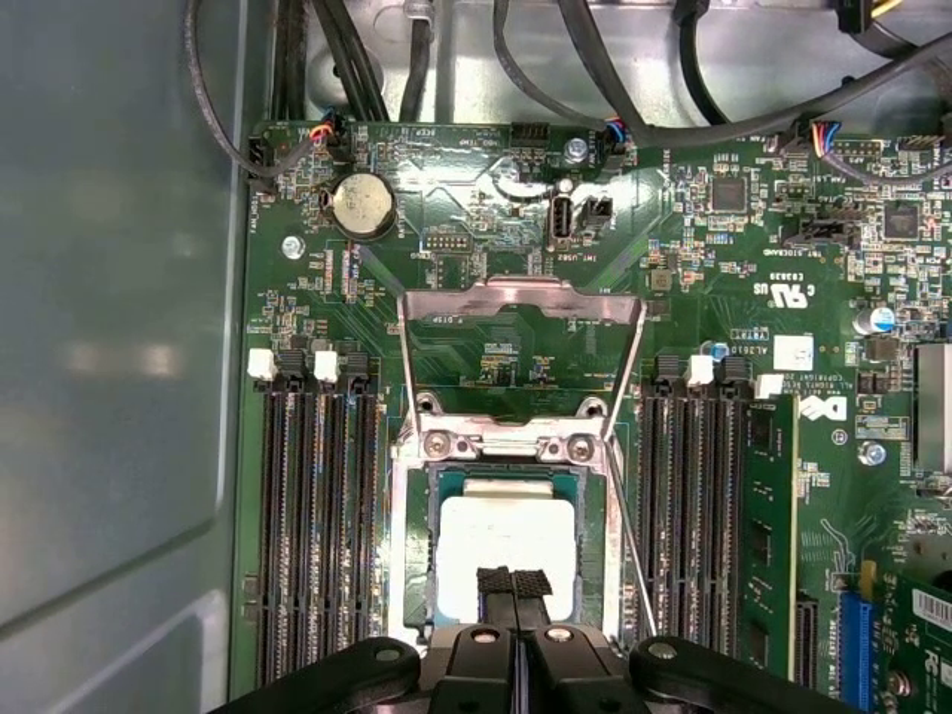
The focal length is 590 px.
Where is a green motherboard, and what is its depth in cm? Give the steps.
Position in the image: (784, 283)
Endpoints: (242, 406), (918, 422)
Size in pixels = √((918 - 242)² + (422 - 406)²) = 676 px
True size ≈ 22.6 cm
Distance from the camera = focal length · true size / size in pixels = 590 · 22.6 / 676 = 19.7 cm
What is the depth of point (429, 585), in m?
0.19
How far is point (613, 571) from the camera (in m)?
0.19
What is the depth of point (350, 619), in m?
0.19
